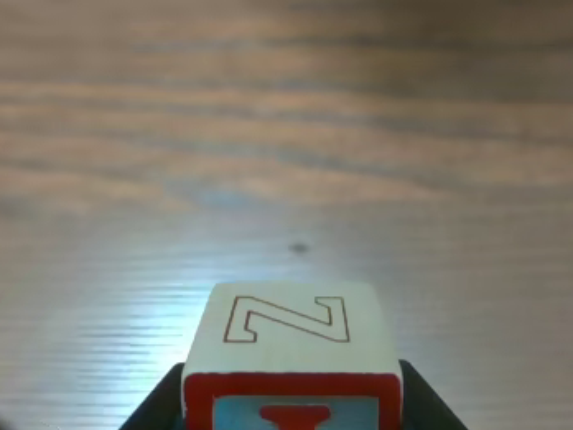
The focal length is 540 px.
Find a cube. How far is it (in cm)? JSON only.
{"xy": [293, 373], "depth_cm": 7.2}
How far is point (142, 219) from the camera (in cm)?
21.4
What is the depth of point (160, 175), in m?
0.210
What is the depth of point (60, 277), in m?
0.221
